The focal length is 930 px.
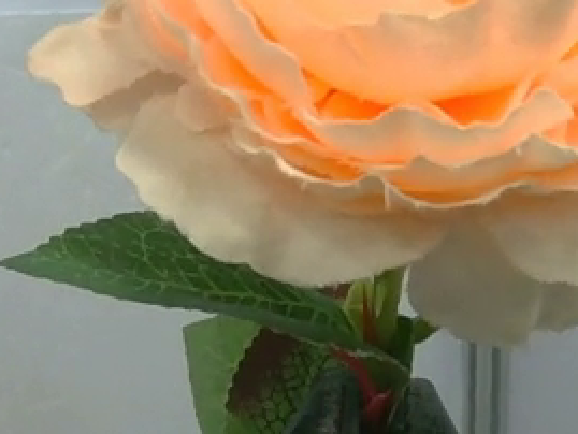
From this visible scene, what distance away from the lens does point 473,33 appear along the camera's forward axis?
0.086m

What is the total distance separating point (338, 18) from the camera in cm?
8.8

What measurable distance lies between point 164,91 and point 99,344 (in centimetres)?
56.1

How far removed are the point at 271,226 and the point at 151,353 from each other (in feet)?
1.915

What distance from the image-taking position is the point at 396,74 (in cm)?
8.8

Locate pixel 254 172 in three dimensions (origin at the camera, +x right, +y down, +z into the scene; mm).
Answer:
(-3, -4, 99)

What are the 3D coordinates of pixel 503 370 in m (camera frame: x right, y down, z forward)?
(0.190, 0.135, 0.798)

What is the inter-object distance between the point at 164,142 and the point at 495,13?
1.50 inches

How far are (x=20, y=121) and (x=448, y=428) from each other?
521 millimetres

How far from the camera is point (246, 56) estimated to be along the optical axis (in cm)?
9.2

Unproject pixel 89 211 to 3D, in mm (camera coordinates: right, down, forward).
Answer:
(-128, -2, 623)

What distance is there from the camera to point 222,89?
0.307 feet

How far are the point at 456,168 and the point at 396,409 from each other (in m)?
0.046

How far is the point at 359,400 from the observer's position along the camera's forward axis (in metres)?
0.127

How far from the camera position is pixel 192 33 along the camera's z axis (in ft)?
0.315

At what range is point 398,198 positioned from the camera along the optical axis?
0.294 feet

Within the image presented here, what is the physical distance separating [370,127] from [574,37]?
0.074ft

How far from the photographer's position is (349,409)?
122 millimetres
